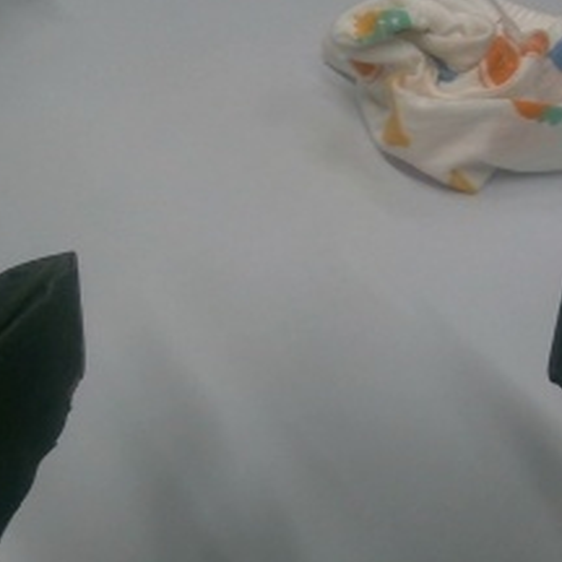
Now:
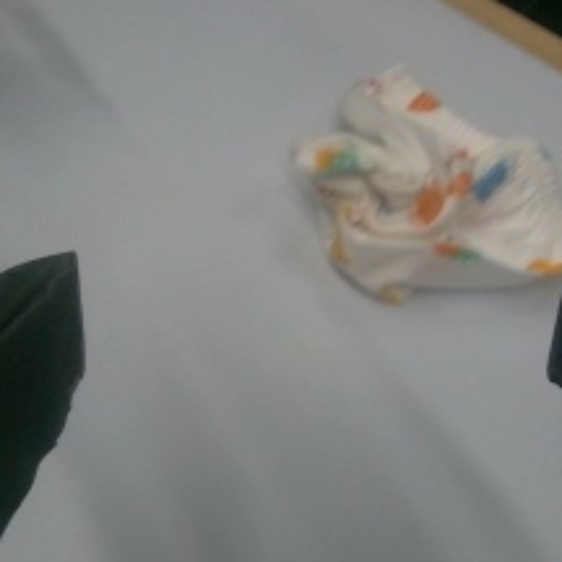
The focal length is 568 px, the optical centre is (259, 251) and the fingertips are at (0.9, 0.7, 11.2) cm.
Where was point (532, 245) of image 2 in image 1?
out of view
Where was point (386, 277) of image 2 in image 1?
[455, 154]
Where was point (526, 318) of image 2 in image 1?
out of view
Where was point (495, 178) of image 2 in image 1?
out of view
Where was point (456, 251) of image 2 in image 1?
[543, 109]
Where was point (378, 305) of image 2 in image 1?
[447, 196]
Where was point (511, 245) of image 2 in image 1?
out of view
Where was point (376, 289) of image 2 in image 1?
[444, 175]
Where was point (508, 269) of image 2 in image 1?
out of view
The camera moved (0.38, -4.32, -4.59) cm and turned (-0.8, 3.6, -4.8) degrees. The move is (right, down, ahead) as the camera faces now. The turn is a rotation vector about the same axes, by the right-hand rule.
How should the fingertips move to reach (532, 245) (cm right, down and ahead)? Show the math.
In image 1: out of view, so can't triangulate
Depth ≈ 28.5 cm
Right of the camera = (x - centre x) * depth / focal length = (532 - 259) * 28.5 / 568 = 13.7 cm
Down from the camera = (y - centre y) * depth / focal length = (245 - 251) * 28.5 / 568 = -0.3 cm
Offset = (right, down, depth) - fingertips = (13.7, -0.3, 28.5) - (0.9, 0.7, 11.2) = (12.8, -1.0, 17.3) cm
Would the fingertips close on that exact spot? no
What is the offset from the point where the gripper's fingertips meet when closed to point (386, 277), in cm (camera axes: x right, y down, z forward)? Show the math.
In image 1: (455, 154)
Lens distortion: small
Corrected for the turn = (455, 154) rotated by (0.8, -3.6, 4.8) degrees = (424, 163)
Parallax in y = 163 - 277 = -114 px
Pixels from centre = 163 - 251 = -88 px
Depth = (focal length * move down - pixels from centre * move ahead) / parallax = (568 * (-4.32) - (-88) * (-4.59)) / (-114) = (-2453.76 - 403.92) / (-114) = -2857.68 / (-114) = 25.1 cm
Right of the camera = (x - centre x) * depth / focal length = (386 - 259) * 25.1 / 568 = 5.6 cm
Down from the camera = (y - centre y) * depth / focal length = (277 - 251) * 25.1 / 568 = 1.1 cm
Offset = (right, down, depth) - fingertips = (5.6, 1.1, 25.1) - (0.9, 0.7, 11.2) = (4.7, 0.4, 13.9) cm
Would the fingertips close on that exact spot? no
